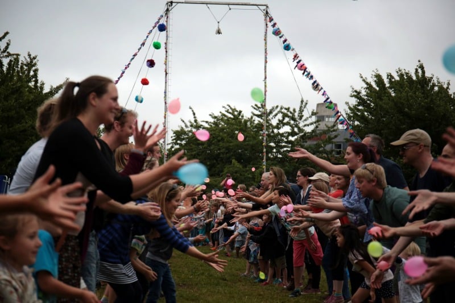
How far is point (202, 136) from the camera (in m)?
7.004
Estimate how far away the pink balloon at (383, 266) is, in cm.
419.1
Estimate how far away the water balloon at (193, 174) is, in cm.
384.0
